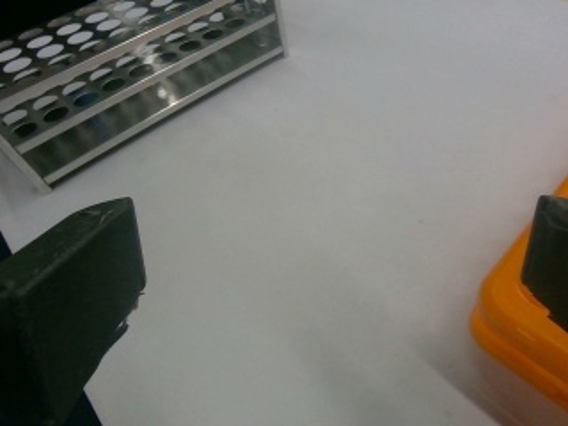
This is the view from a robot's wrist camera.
> How far from the camera would you say pixel (332,84) is? Reply in plain English.
Approximately 0.325 m.
> For this image, determine the depth of pixel (506,139). Reply in plain English.
Around 0.251 m.
> Verify: pixel (270,233) has smaller depth from the camera than pixel (169,146). (yes/no)
yes
> Depth reading at pixel (119,126)? Reply in plain English.
Maybe 0.308 m.
> In this picture, how far from the camera is pixel (0,91)? Reply in plain English.
Looks like 0.255 m.
> Camera distance of pixel (547,242)? Reply in plain English.
Looks like 0.074 m.
> Say how far pixel (169,146) is from pixel (332,84). Reply in plain English.
My estimate is 0.144 m.
